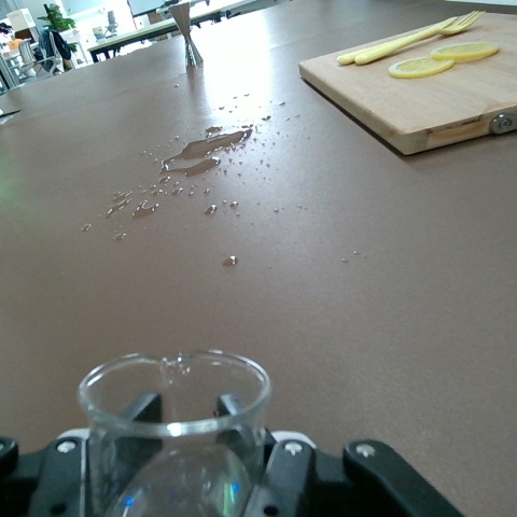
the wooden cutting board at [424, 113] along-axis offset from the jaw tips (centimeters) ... 16.6
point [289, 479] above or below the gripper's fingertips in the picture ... below
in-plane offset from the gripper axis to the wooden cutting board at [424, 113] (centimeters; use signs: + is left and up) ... -16.7, 15.2
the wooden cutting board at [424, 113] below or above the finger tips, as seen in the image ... above
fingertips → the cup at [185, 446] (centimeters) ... 5.0
